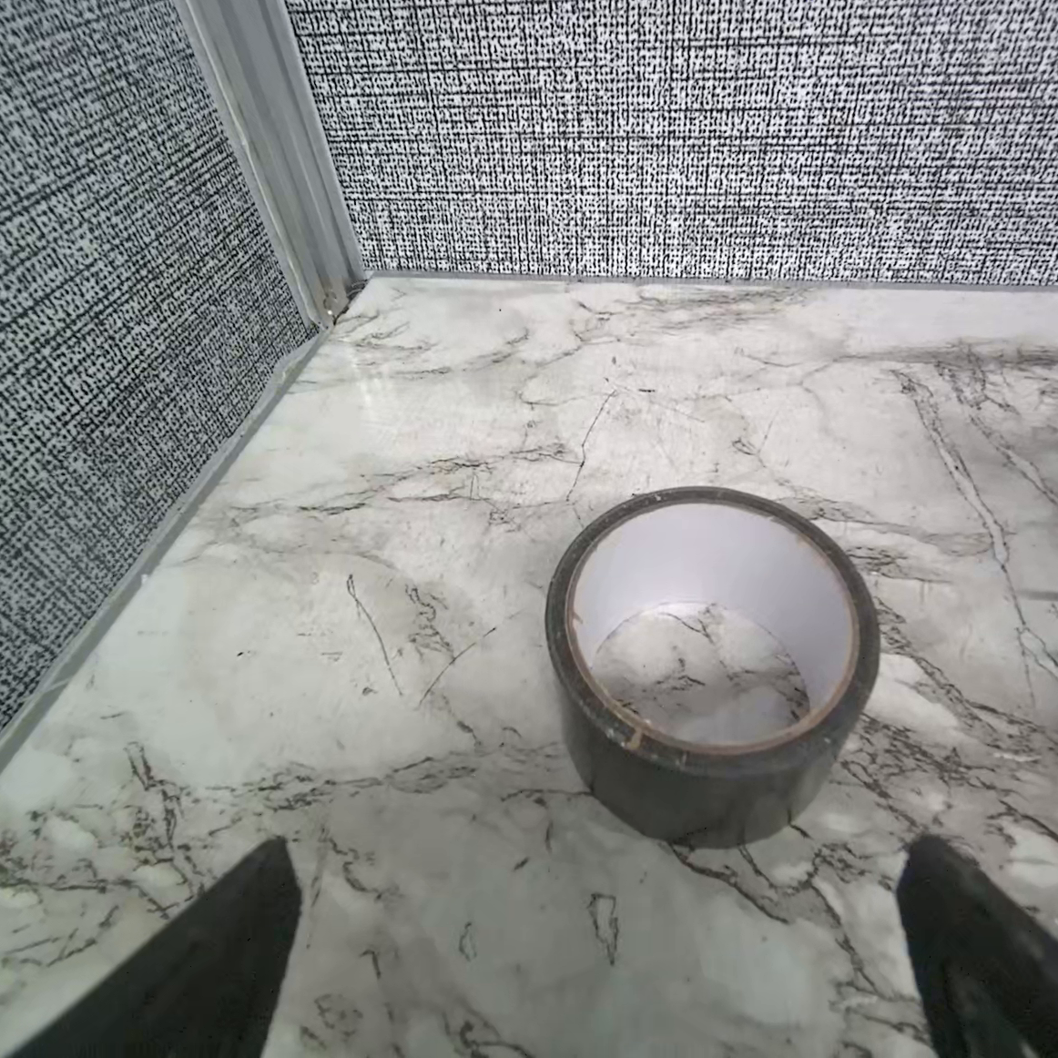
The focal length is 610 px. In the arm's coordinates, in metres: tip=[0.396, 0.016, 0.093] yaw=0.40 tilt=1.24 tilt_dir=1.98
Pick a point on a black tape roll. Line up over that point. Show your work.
Black tape roll: pixel (714, 665)
Going straight down, the gripper lands at: (602, 995)
Error right in the image ~ 0.042 m
Error up in the image ~ 0.090 m
Image right, in the arm's axes = (cos(yaw), sin(yaw)) = (cos(0.40), sin(0.40)) = (0.921, 0.389)
Image up, in the arm's axes = (-sin(yaw), cos(yaw)) = (-0.389, 0.921)
Move = error right * image right + error up * image up = 0.042 * (0.921, 0.389) + 0.090 * (-0.389, 0.921) = (0.004, 0.099) m
Goal = tip + move = (0.396, 0.016) + (0.004, 0.099) = (0.400, 0.115) m
Length of the move = sqrt(0.004**2 + 0.099**2) = 0.099 m
Lined up to begin with (within 0.02 m)? 0.099 >= 0.02, so no
